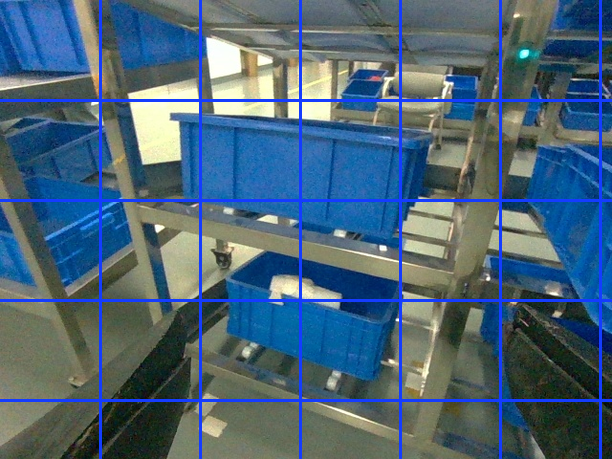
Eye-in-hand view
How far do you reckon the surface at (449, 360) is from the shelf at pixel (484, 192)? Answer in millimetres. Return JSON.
{"estimate_mm": 318}
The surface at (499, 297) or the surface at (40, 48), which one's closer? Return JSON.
{"estimate": "surface at (499, 297)"}
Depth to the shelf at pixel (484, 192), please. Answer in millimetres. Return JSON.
{"estimate_mm": 522}
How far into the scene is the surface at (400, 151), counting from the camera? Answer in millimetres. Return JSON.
{"estimate_mm": 621}
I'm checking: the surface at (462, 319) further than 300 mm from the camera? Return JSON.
{"estimate": true}
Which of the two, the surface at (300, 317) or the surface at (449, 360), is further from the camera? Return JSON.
{"estimate": "surface at (300, 317)"}
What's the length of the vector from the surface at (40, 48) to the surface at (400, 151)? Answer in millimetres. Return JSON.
{"estimate_mm": 1010}
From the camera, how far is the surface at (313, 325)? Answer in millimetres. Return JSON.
{"estimate_mm": 931}
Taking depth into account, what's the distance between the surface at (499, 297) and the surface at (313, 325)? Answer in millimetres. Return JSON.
{"estimate_mm": 465}
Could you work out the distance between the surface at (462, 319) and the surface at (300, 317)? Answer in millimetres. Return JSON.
{"estimate_mm": 418}
